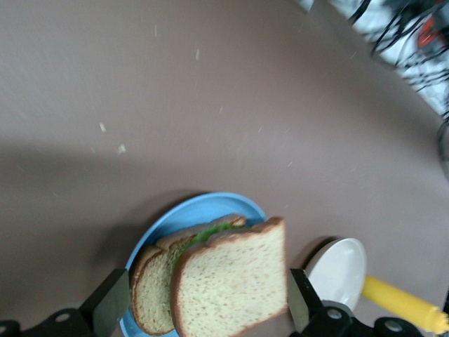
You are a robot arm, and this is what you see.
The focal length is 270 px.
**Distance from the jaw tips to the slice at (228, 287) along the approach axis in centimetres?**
9.3 cm

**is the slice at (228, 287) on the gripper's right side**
Yep

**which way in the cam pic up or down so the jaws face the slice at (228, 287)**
Down

